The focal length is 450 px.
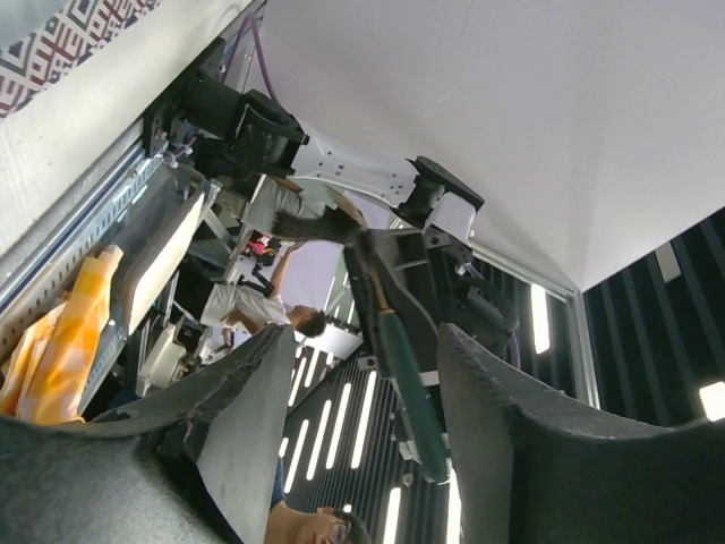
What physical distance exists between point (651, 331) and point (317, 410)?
366.0cm

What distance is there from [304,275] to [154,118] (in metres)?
3.01

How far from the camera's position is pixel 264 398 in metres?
0.11

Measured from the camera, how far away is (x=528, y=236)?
39.44 inches

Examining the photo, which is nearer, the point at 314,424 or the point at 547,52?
the point at 547,52

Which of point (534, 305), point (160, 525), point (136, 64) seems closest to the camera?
point (160, 525)

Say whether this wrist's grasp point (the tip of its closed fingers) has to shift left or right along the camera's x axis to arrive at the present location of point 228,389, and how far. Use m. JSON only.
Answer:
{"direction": "left", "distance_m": 0.027}

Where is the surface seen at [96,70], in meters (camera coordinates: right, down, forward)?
(-0.198, -0.153, 0.327)

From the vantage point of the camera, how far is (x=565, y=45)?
27.57 inches

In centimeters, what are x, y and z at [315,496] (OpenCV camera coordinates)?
(-46.9, 217.1, 435.3)

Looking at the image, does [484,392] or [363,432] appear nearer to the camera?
[484,392]

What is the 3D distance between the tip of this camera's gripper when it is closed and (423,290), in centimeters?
16.4

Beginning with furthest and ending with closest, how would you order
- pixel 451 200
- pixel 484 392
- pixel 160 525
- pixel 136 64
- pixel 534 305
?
1. pixel 534 305
2. pixel 451 200
3. pixel 136 64
4. pixel 484 392
5. pixel 160 525

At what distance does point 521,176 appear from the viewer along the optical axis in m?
0.89

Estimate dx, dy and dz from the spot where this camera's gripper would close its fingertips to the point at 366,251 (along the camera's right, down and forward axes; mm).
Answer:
(2, -32, 102)

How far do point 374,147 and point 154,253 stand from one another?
19.11 inches

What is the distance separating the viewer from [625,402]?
2290mm

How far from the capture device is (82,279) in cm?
46.4

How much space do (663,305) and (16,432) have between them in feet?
8.70

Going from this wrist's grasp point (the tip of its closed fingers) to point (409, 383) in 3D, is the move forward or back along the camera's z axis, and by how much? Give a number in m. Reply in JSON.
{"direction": "forward", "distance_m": 0.051}

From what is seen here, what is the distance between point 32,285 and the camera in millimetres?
386

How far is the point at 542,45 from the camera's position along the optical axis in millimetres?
707

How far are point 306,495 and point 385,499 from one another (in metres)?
1.14

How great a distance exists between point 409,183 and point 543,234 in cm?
50.3

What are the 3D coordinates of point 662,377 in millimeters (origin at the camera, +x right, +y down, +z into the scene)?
(1444, 490, 2122)

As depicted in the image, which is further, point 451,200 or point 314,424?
point 314,424

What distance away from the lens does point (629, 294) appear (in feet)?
7.93
